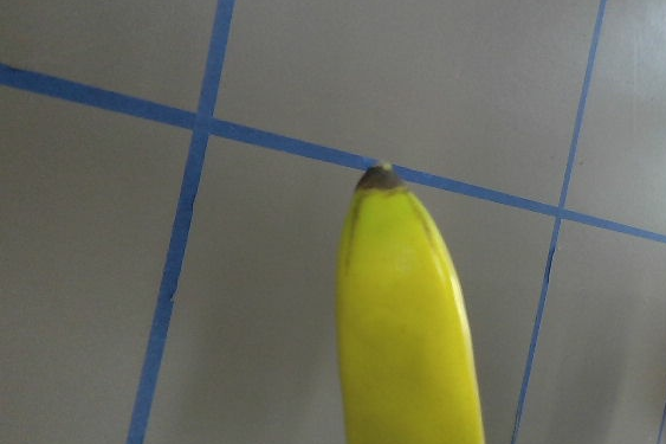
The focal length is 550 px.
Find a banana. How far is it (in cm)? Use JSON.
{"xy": [414, 425], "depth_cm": 13.0}
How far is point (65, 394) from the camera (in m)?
0.293
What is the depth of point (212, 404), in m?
0.350
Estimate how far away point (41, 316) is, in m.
0.281
